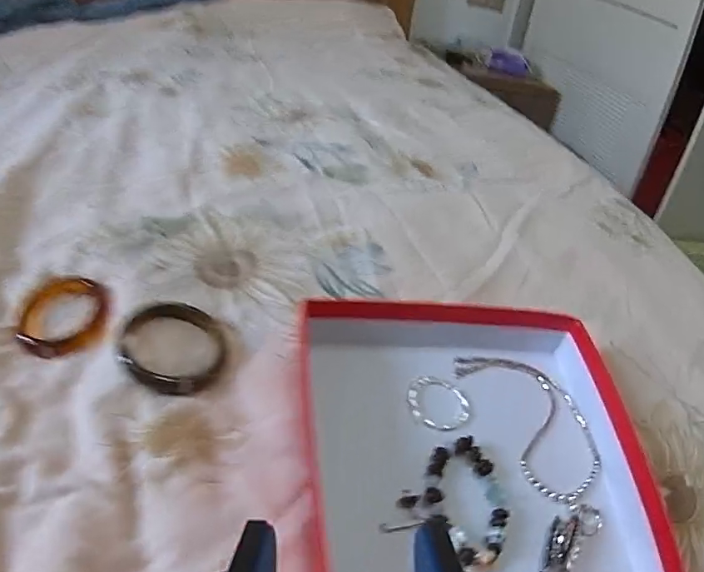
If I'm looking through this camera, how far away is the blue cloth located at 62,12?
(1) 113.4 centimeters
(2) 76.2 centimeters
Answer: 1
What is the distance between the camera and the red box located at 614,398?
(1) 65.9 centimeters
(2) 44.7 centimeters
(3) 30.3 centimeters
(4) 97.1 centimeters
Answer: 3
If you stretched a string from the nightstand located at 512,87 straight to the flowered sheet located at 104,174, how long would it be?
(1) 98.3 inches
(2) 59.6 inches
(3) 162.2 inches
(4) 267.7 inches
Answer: 2
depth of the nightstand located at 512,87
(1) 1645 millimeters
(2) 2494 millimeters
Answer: 1
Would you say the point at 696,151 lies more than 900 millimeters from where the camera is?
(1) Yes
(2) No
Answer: 1
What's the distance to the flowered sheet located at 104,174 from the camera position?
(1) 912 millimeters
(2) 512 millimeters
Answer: 2
